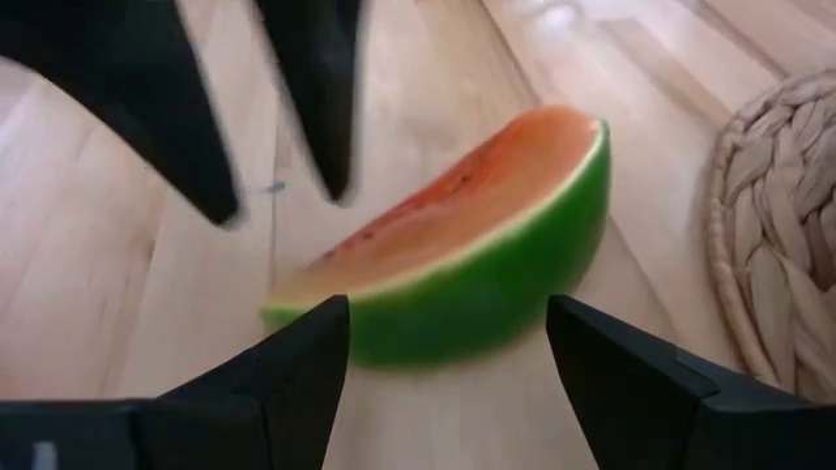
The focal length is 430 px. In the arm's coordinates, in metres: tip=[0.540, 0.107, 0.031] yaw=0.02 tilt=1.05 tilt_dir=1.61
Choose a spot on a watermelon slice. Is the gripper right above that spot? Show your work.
Watermelon slice: pixel (456, 248)
Going straight down, the gripper lands at: (454, 357)
Gap right in the image: about 0.000 m
Gap up in the image: about 0.017 m
Image right, in the arm's axes = (cos(yaw), sin(yaw)) = (cos(0.02), sin(0.02)) = (1.000, 0.020)
Image up, in the arm's axes = (-sin(yaw), cos(yaw)) = (-0.020, 1.000)
Move = gap right * image right + gap up * image up = 0.000 * (1.000, 0.020) + 0.017 * (-0.020, 1.000) = (0.000, 0.017) m
Goal = tip + move = (0.540, 0.107) + (0.000, 0.017) = (0.540, 0.124) m
Length of the move = sqrt(0.000^2 + 0.017^2) = 0.017 m
Lined up (within 0.02 m)? 0.017 < 0.02, so yes
